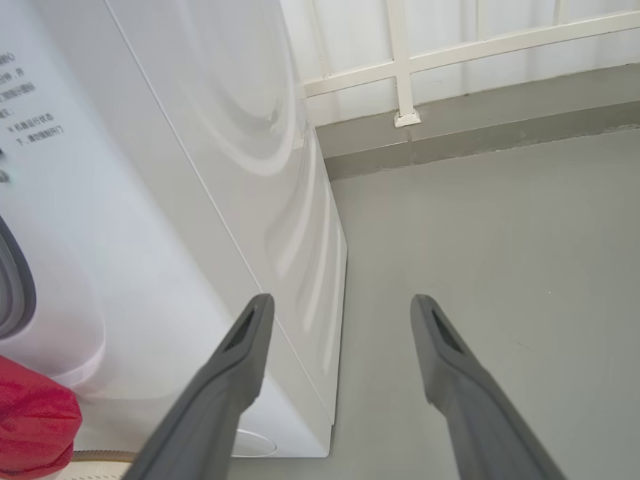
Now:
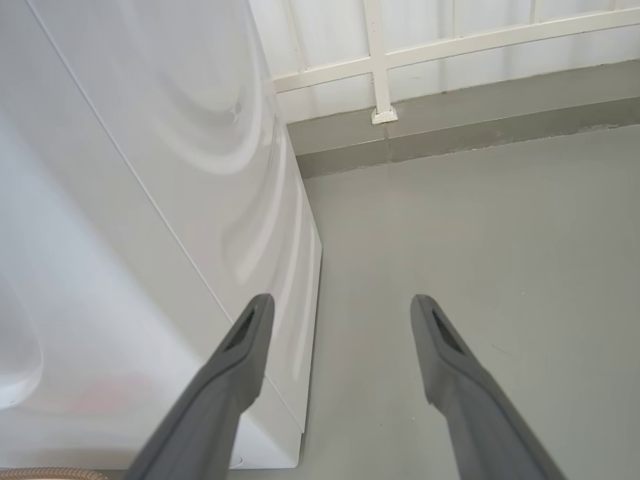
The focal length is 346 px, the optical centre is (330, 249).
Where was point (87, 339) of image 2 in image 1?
[148, 324]
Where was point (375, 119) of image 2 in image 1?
[398, 122]
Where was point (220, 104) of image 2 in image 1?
[261, 110]
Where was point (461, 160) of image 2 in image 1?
[484, 161]
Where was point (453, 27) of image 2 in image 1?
[476, 30]
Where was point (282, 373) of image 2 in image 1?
[315, 365]
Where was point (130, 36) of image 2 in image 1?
[191, 50]
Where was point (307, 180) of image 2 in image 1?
[333, 182]
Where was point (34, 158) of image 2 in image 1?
[124, 159]
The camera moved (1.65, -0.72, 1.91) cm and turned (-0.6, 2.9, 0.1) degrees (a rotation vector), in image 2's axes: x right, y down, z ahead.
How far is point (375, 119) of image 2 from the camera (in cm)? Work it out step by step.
In image 1: (398, 122)
Lens distortion: small
Corrected for the turn = (398, 122) rotated by (0.6, -2.9, -0.1) degrees = (380, 119)
Disparity in x = 380 - 375 = 5 px, too small to triangulate
Depth: about 95.2 cm
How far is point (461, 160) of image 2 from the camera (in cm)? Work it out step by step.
In image 1: (484, 161)
Lens distortion: small
Corrected for the turn = (484, 161) rotated by (0.6, -2.9, -0.1) degrees = (464, 159)
Disparity in x = 464 - 461 = 3 px, too small to triangulate
Depth: about 86.9 cm
